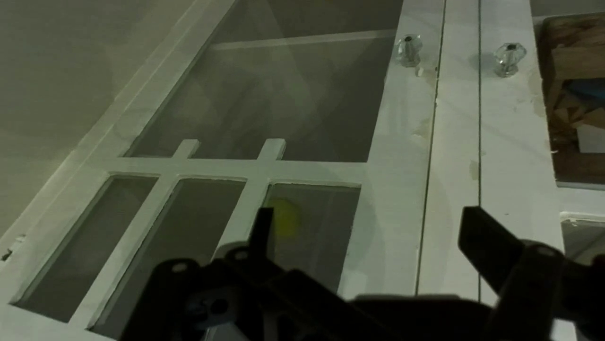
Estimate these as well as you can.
[request] Check whether the width of the wall-side knob located at x=511, y=52 is under 6 centimeters.
[reply] yep
